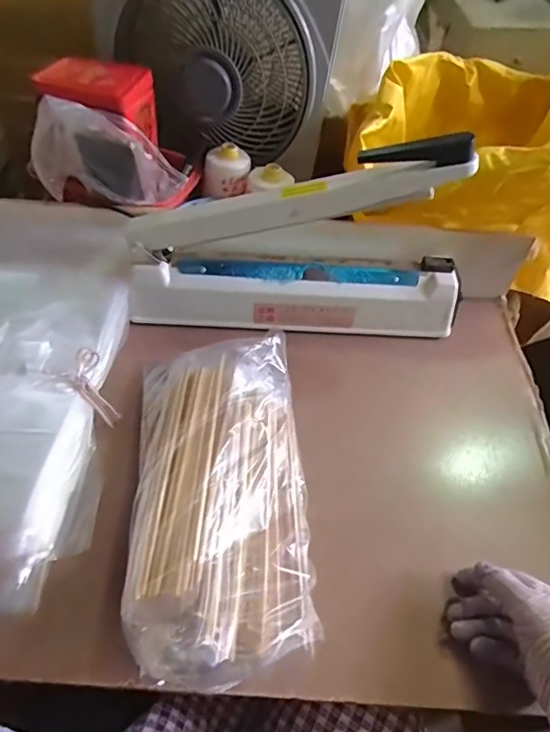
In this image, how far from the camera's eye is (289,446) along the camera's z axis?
1.676ft

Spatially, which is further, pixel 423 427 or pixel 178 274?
pixel 423 427

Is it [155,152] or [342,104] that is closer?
[155,152]

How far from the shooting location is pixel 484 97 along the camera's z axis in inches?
31.00

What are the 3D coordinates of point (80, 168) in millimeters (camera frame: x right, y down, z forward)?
(-262, -266, 661)

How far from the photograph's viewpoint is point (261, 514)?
1.468 ft

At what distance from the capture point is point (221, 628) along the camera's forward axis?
38.6 cm

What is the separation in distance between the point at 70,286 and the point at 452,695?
0.590 m

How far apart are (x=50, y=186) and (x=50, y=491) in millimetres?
413

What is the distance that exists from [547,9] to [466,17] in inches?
8.49

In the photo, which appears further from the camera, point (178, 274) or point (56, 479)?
point (178, 274)

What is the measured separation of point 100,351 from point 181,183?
0.895 ft

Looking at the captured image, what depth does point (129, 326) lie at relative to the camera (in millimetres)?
642

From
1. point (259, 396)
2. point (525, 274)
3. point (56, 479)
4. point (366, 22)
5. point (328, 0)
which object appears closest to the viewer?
point (56, 479)

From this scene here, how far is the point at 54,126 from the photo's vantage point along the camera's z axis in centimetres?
57.5

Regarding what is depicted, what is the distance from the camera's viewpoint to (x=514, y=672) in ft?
1.332

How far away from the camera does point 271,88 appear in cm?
69.6

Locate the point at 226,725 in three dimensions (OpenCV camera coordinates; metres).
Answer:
(-0.049, 0.359, 0.490)

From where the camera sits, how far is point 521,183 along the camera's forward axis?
1.934ft

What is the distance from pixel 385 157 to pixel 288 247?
201 millimetres

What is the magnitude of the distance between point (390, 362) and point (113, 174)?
1.437 feet

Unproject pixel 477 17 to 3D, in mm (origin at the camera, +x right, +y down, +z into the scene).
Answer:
(423, -728, 1025)

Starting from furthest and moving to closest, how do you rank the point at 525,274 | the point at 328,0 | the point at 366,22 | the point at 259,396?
the point at 525,274
the point at 366,22
the point at 328,0
the point at 259,396
